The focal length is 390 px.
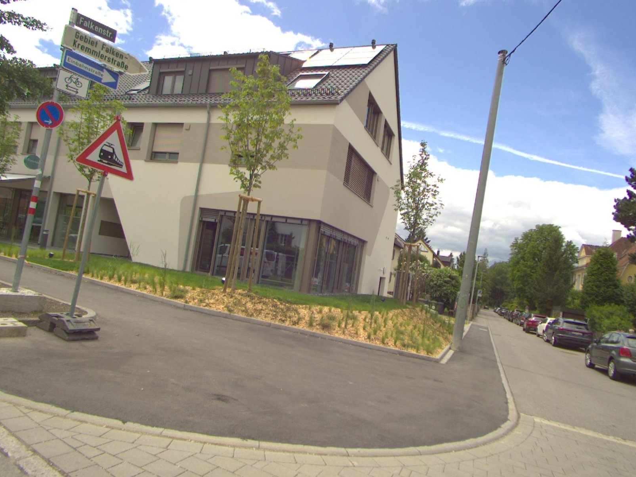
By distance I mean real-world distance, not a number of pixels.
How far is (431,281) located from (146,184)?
26872mm

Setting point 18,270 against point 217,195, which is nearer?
point 18,270

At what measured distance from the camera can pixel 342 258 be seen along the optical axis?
1761 centimetres

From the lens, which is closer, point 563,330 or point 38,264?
point 38,264

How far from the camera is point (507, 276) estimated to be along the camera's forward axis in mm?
70425

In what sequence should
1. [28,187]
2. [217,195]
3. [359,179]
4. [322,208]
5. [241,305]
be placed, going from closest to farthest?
1. [241,305]
2. [322,208]
3. [217,195]
4. [359,179]
5. [28,187]

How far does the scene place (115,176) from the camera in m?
5.60

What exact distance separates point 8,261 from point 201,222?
6.46m

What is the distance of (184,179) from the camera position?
17142 millimetres

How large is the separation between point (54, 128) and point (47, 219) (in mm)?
17110

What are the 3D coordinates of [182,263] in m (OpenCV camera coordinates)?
(-5.67, 1.03, 16.67)

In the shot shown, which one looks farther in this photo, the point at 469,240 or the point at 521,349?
the point at 521,349

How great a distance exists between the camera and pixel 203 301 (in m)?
9.13

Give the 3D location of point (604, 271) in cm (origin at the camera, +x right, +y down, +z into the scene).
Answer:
(3316, 363, 4418)

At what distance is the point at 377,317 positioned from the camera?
1022 cm

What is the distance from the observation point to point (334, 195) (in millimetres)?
15430

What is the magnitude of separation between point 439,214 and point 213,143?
9723mm

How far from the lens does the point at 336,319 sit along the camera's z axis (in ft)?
31.2

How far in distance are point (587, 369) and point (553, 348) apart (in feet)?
24.7

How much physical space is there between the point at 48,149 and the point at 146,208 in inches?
304

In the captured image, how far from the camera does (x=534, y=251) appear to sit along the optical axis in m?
66.0

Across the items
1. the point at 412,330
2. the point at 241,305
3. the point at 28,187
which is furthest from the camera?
the point at 28,187

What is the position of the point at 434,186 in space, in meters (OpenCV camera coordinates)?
(4.38, -1.86, 14.58)
